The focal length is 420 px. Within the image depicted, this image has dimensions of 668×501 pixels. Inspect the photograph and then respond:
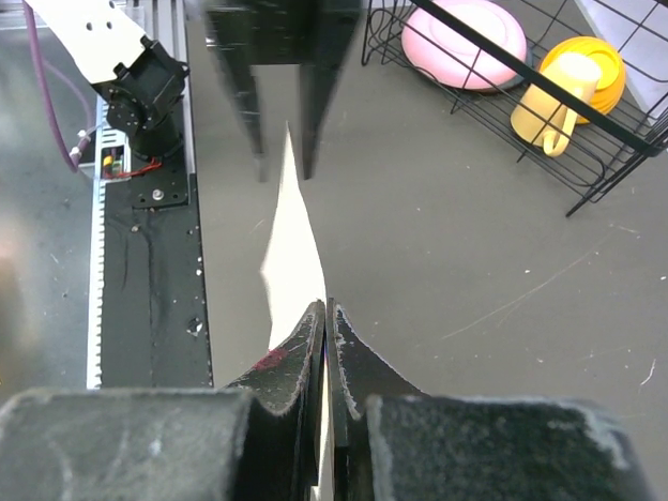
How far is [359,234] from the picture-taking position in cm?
54.1

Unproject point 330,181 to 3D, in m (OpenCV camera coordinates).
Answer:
(-0.005, -0.094, 0.572)

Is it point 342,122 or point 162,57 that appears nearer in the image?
point 162,57

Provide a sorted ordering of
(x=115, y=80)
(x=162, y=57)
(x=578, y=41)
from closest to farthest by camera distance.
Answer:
(x=115, y=80), (x=162, y=57), (x=578, y=41)

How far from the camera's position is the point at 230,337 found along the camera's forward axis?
47.6cm

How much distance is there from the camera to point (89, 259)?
1.635 ft

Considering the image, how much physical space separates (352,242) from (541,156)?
1.039ft

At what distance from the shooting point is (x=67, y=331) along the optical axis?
0.46 m

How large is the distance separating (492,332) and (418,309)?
93 millimetres

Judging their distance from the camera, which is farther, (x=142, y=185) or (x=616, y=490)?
(x=142, y=185)

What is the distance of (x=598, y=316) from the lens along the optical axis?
0.52 metres

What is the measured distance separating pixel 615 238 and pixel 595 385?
0.21 m

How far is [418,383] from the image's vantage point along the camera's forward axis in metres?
0.47

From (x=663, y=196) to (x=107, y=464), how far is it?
762 millimetres

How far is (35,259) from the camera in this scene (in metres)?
0.49

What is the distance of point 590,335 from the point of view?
1.656ft

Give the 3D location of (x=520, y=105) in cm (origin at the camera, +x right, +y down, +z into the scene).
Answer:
(24.5, -19.1, 54.7)

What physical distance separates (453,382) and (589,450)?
1.556ft

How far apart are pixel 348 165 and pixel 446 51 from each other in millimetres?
222

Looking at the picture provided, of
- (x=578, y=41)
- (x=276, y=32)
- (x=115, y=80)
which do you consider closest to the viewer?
(x=276, y=32)

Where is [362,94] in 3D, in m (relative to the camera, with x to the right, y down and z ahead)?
(0.043, -0.238, 0.641)

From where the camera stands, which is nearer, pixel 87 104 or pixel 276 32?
pixel 276 32

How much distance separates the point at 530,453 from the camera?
0.03m
